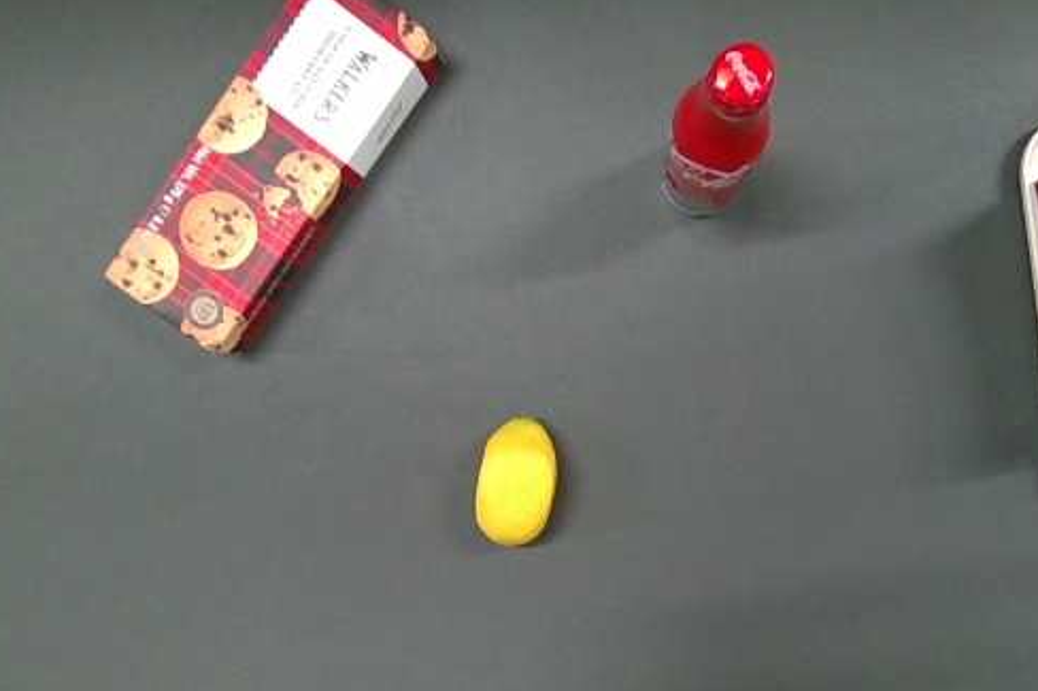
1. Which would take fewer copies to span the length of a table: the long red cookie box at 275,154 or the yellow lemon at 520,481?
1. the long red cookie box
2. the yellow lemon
1
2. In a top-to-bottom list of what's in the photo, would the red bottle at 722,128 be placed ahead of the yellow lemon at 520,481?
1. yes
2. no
1
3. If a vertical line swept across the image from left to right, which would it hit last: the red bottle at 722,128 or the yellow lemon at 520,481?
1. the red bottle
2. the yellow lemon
1
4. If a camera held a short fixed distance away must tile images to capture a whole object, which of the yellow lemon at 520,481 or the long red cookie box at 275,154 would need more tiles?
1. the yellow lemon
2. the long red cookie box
2
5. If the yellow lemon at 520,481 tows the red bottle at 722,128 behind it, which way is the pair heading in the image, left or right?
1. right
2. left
2
